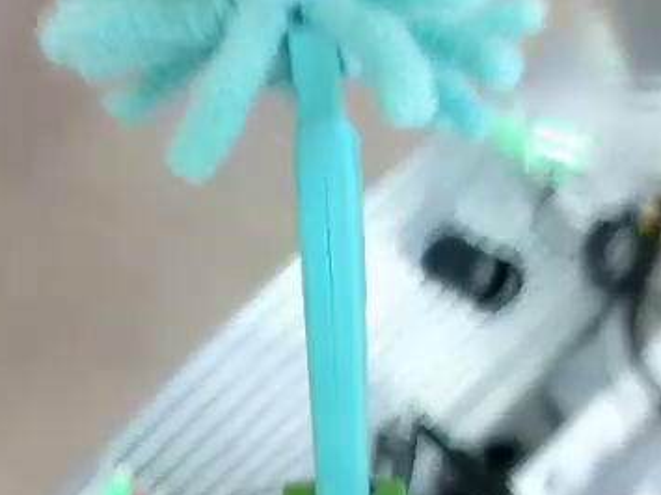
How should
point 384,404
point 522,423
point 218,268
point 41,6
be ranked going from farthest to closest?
point 522,423 → point 384,404 → point 218,268 → point 41,6

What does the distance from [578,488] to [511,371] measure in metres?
0.23

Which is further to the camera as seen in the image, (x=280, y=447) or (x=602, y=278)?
(x=602, y=278)

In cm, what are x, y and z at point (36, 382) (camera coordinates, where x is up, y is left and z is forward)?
(-10.4, 24.0, 50.3)

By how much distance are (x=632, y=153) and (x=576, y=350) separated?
0.42 meters

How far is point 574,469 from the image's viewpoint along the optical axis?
93.8cm

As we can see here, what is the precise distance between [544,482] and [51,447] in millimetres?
710

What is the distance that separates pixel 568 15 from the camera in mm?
617

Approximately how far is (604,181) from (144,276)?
0.52m

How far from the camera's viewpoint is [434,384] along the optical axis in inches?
34.95

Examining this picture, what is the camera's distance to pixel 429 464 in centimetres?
91.8

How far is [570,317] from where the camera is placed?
0.96m

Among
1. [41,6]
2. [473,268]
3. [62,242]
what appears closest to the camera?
[41,6]

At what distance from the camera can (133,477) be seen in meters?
0.72

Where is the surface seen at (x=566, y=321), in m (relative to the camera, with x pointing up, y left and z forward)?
(-0.102, -0.354, 0.960)

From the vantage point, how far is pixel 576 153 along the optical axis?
0.73 meters

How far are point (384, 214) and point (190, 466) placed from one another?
1.235 feet

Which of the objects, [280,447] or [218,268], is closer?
[218,268]

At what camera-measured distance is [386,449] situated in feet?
2.85

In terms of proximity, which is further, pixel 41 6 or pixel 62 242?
pixel 62 242

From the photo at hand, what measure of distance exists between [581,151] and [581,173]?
3.0 cm

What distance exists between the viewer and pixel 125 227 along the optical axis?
0.51m

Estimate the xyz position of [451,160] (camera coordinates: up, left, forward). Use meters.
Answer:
(0.106, -0.144, 0.793)
